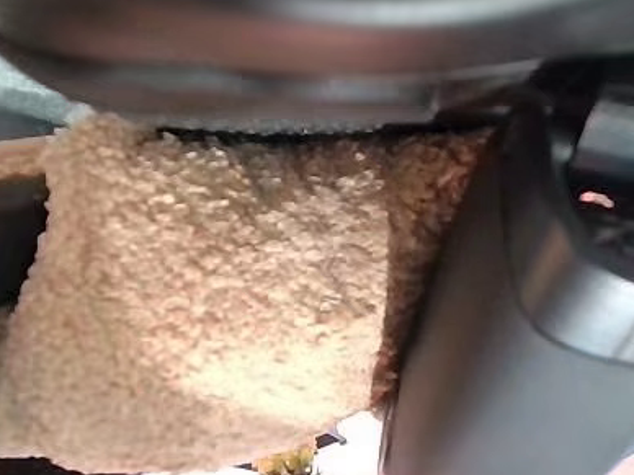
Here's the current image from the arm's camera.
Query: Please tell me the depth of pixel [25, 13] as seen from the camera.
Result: 5.8cm
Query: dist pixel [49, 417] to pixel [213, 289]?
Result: 3.9cm
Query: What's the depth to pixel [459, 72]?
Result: 5.9cm
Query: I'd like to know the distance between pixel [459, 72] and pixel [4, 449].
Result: 10.4cm
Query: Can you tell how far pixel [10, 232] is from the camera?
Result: 10.2cm
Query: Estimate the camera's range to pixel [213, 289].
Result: 7.9cm
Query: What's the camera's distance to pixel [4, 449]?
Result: 9.7cm
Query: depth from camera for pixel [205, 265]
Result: 7.9cm
